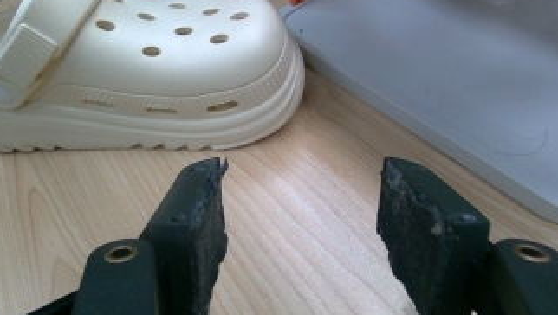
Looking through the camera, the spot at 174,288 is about 74 mm away.
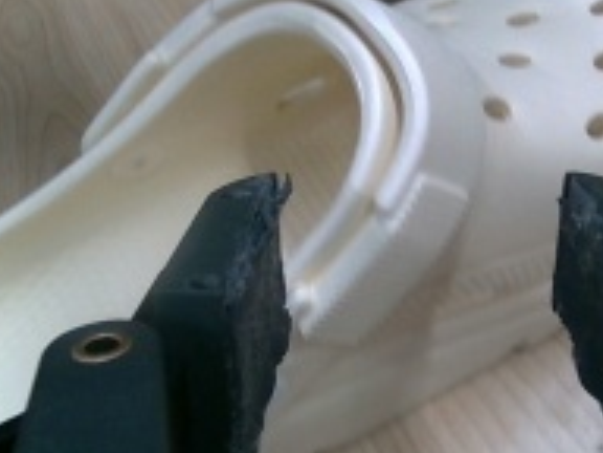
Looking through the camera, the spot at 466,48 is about 163 mm away.
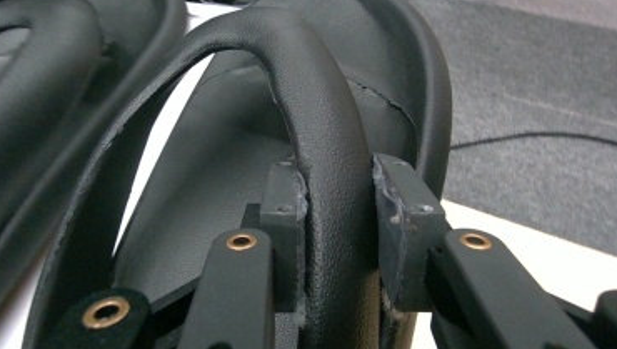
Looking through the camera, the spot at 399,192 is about 79 mm away.
